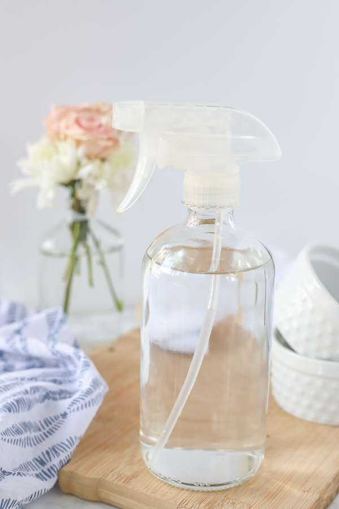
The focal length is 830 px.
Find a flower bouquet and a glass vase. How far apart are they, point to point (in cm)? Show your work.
Flower bouquet: pixel (84, 178), depth ≈ 63.4 cm
Glass vase: pixel (83, 273), depth ≈ 68.8 cm
Gap in the image plane ≈ 7.4 cm
Depth gap = 68.8 - 63.4 = 5.4 cm
Total distance = sqrt(gap in the image plane^2 + depth gap^2) = sqrt(7.4^2 + 5.4^2) = 9.2 cm
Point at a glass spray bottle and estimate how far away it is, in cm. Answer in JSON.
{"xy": [203, 299], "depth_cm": 46.8}
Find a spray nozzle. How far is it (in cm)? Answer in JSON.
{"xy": [195, 148], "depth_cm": 44.7}
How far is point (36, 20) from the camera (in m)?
0.706
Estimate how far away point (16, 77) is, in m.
0.721
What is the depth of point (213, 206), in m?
0.454
